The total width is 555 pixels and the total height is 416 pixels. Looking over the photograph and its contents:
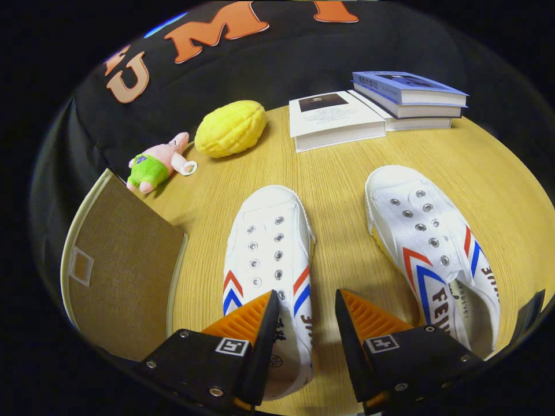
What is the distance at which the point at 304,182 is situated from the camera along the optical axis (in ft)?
0.857

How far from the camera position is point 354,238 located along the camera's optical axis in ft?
0.584

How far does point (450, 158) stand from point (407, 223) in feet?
0.616

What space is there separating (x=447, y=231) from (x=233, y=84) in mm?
740

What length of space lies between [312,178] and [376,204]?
0.125m

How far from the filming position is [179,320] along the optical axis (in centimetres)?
18.3

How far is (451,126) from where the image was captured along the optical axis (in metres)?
0.221

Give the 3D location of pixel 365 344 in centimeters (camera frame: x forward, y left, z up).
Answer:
(5.5, -3.6, -7.0)

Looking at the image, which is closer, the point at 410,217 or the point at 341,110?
the point at 410,217

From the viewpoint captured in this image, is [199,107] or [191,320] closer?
[191,320]

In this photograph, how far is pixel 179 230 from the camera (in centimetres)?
26.1

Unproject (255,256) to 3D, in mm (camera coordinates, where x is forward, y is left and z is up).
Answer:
(160, 20, -48)

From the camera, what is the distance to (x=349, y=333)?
7.7 centimetres

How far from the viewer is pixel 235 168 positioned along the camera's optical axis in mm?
359

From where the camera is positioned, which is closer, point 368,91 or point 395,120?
point 395,120

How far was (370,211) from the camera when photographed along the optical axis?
0.157 meters

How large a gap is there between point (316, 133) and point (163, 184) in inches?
17.18

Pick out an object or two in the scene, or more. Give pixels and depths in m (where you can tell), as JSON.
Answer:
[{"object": "yellow pineapple-bun toy", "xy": [230, 128], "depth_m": 0.322}, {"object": "wooden table", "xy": [346, 179], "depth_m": 0.237}, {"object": "storage box", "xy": [120, 266]}]
